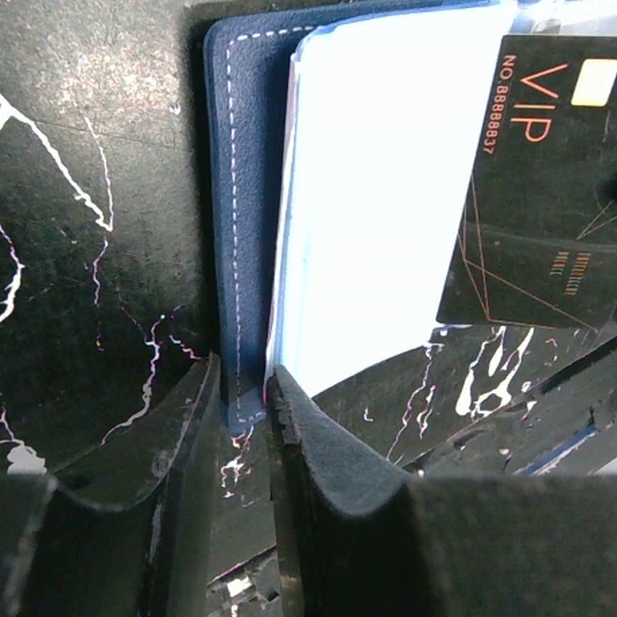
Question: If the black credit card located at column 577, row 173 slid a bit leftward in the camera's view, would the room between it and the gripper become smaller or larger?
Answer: smaller

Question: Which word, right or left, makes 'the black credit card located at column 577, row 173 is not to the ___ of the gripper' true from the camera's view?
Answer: left

